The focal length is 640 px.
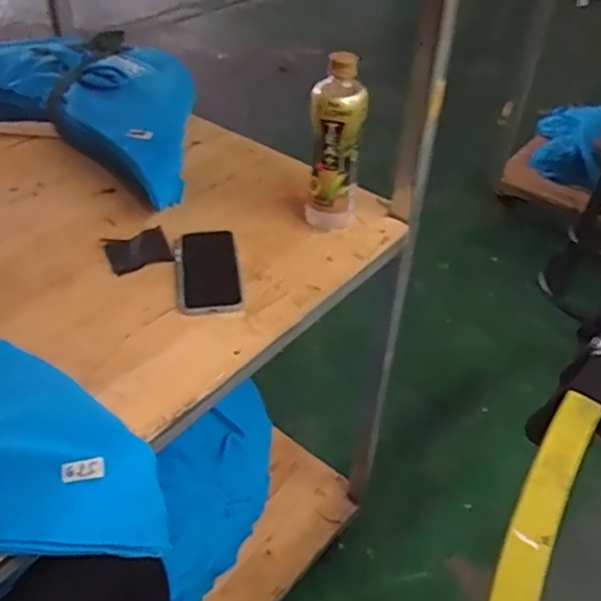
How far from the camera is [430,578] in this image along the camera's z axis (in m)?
1.33

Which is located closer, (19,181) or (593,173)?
(19,181)

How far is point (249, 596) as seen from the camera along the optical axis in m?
1.11

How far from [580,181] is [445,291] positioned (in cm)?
60.7

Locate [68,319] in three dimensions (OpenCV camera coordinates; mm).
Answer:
(-260, 22, 707)

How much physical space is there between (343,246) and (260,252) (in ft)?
0.35

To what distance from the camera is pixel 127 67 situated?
975mm

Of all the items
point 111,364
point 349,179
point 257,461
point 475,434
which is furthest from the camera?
point 475,434

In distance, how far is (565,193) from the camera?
2.12 metres

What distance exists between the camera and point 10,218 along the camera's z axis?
84.7 cm

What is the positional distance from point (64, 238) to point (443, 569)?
102.7cm

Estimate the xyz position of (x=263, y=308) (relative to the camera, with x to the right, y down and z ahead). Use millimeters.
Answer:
(-43, 9, 729)

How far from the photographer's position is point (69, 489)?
1.736 feet

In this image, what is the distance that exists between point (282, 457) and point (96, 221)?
726mm

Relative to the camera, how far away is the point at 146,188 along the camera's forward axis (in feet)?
2.74

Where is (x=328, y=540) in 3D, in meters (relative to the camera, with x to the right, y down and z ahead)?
(0.053, 0.460, 1.254)

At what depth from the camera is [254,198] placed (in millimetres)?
887

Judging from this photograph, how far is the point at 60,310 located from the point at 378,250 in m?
0.40

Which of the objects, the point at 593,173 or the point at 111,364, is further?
the point at 593,173

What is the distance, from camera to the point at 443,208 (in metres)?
2.36

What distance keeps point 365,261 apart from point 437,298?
1388mm

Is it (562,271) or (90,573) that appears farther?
(562,271)

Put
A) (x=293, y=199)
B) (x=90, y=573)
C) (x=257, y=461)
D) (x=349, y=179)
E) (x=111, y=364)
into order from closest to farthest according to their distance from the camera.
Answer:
(x=90, y=573) < (x=111, y=364) < (x=349, y=179) < (x=293, y=199) < (x=257, y=461)
